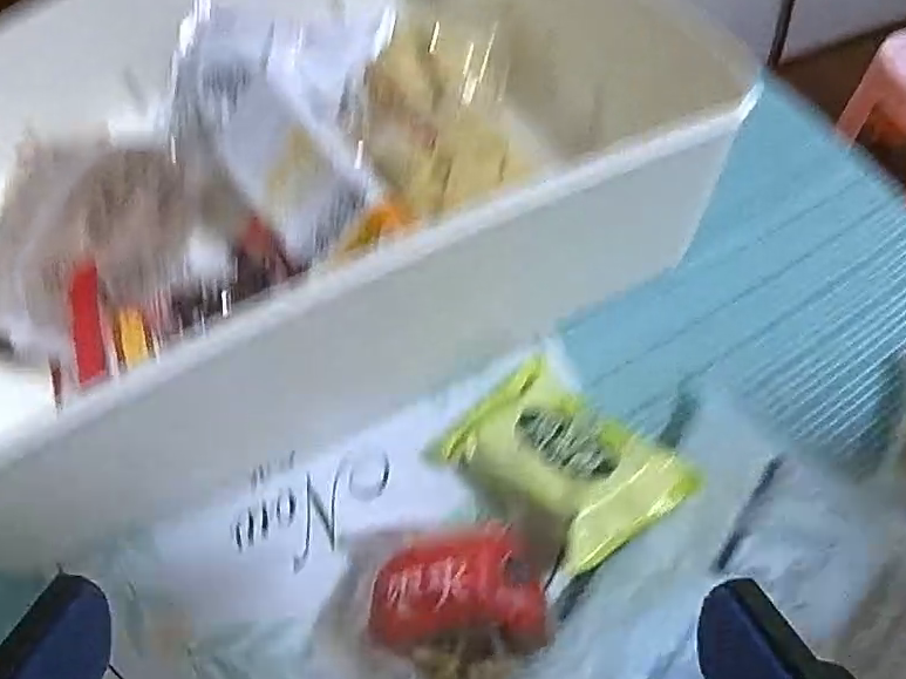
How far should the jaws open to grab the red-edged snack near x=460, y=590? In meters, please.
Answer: About 0.047 meters.
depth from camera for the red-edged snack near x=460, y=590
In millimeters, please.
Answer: It's 184 millimeters away.
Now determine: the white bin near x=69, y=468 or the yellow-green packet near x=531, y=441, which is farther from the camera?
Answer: The yellow-green packet is farther.
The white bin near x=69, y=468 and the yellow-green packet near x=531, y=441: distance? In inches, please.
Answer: I'd say 5.4 inches.
